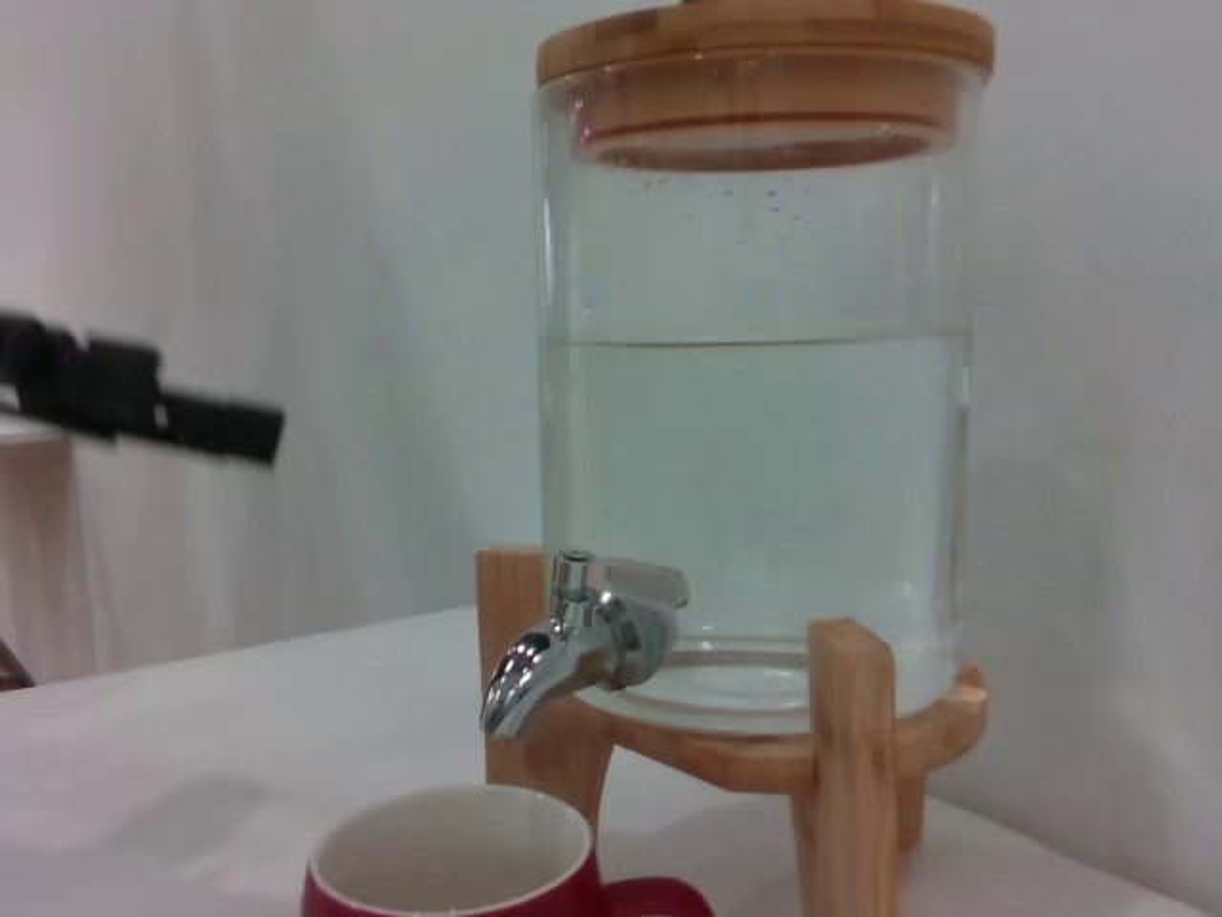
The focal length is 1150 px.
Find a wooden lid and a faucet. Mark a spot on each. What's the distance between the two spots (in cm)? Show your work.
Wooden lid: pixel (913, 27), depth ≈ 35.0 cm
Faucet: pixel (604, 635), depth ≈ 38.2 cm
Difference in the image plane ≈ 21.0 cm
Depth difference = 38.2 - 35.0 = 3.2 cm
Straight-line distance = sqrt(difference in the image plane^2 + depth difference^2) = sqrt(21.0^2 + 3.2^2) = 21.2 cm
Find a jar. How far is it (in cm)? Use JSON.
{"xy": [757, 161], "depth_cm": 35.6}
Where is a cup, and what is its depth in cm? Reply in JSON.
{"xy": [464, 851], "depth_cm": 38.9}
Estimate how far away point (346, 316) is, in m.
1.069
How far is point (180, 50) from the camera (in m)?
1.311
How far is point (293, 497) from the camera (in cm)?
121.8
